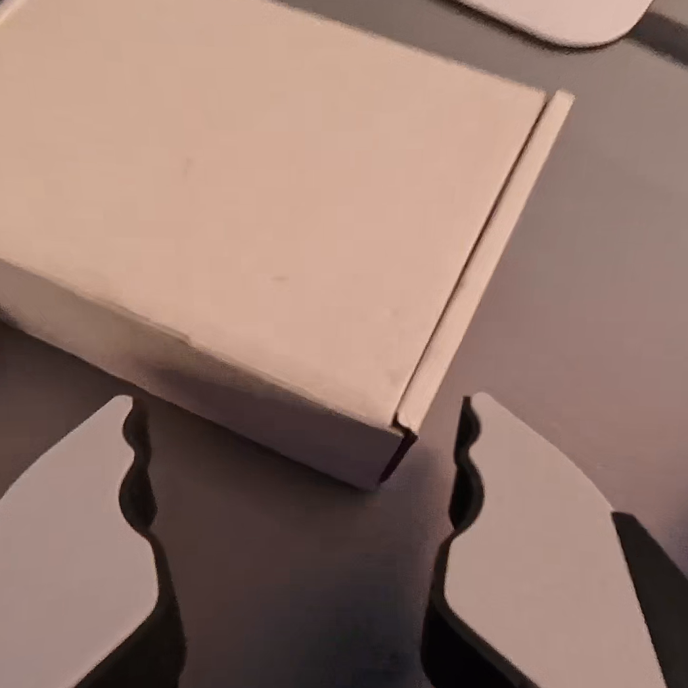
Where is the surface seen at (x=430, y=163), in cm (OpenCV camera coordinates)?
(2.1, -4.3, 14.2)

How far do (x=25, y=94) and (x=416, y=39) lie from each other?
0.16 metres

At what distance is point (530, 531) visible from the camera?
83mm

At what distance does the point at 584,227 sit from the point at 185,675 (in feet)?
0.65

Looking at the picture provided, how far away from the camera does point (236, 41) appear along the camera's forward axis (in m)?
0.16

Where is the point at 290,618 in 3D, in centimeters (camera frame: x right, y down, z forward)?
(-1.5, 7.8, 13.7)

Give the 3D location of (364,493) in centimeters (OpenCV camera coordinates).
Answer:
(0.6, 4.6, 15.5)

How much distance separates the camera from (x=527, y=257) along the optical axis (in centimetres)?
19.7

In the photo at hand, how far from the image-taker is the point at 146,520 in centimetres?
10.0

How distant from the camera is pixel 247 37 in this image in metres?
0.16

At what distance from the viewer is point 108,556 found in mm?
74

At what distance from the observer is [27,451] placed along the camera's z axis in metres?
0.15

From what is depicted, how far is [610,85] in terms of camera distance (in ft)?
0.78

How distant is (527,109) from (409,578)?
13.0cm

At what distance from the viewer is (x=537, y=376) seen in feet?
0.58
